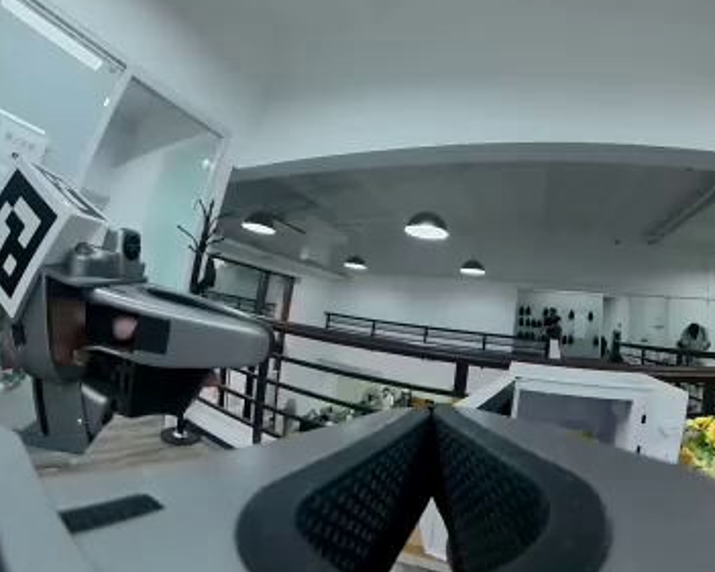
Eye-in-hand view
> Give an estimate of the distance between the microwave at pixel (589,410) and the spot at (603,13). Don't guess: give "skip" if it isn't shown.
Around 8.1 ft, point to point.
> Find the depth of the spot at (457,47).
Maybe 5.7 ft.
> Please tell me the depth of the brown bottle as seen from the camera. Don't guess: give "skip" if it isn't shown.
skip
